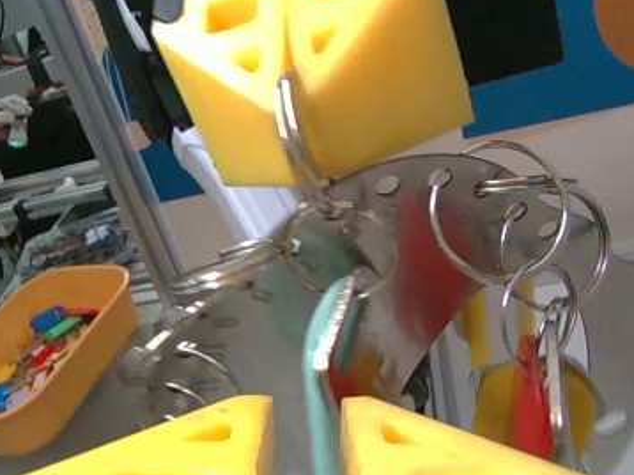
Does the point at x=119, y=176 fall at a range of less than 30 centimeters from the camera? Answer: No.
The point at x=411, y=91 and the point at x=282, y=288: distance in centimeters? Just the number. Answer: 3.8
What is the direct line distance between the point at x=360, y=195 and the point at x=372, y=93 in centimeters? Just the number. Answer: 1.6
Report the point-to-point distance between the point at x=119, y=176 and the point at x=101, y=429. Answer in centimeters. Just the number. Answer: 27.1
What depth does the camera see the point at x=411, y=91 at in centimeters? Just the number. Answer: 11.0
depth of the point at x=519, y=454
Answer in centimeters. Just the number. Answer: 7.7
